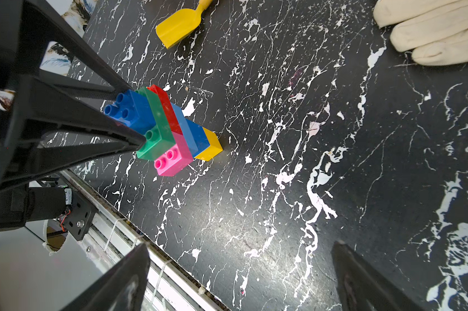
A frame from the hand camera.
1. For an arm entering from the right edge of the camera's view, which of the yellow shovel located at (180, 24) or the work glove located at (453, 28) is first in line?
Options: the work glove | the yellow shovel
the work glove
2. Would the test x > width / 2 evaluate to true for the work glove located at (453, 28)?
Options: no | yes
yes
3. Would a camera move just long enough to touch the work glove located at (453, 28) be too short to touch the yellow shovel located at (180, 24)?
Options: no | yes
yes
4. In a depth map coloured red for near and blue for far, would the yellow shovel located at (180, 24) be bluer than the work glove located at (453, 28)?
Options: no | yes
yes
